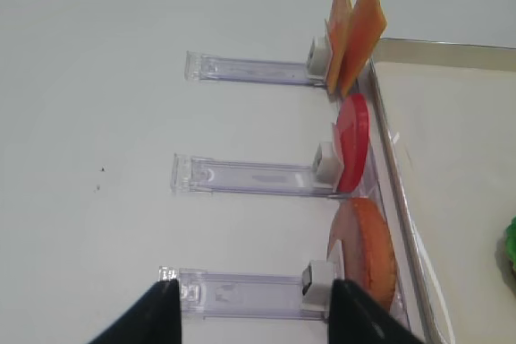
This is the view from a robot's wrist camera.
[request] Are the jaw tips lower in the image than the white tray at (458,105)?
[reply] yes
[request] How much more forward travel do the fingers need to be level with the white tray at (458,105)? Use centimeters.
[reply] 37.7
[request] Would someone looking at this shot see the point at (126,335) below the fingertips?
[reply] yes
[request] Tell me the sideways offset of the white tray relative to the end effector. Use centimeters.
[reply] right 22.6
